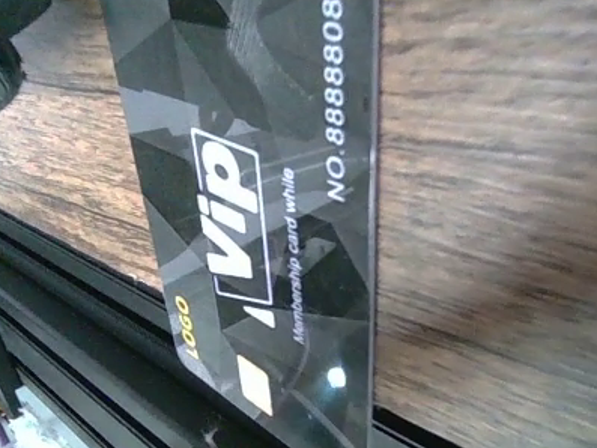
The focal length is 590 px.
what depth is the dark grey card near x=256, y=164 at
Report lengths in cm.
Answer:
The dark grey card near x=256, y=164 lies at roughly 8.1 centimeters from the camera.
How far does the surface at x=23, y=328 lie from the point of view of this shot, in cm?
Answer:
Along the camera's viewing axis, the surface at x=23, y=328 is 23.7 centimeters out.
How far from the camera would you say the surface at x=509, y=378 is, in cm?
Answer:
The surface at x=509, y=378 sits 6.2 centimeters from the camera.
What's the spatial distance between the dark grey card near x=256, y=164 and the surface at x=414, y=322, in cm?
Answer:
The dark grey card near x=256, y=164 and the surface at x=414, y=322 are 3.0 centimeters apart.
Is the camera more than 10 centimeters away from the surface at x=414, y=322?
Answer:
no
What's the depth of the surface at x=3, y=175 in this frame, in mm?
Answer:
The distance between the lens and the surface at x=3, y=175 is 169 millimeters.
